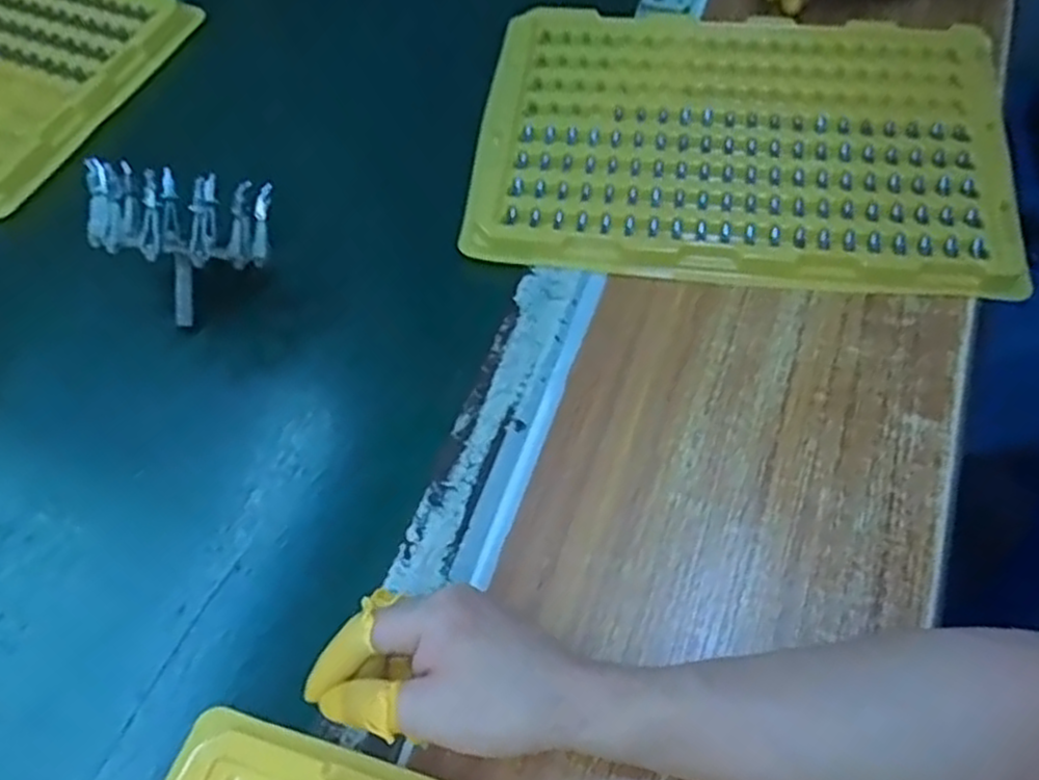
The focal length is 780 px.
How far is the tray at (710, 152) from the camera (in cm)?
57.2
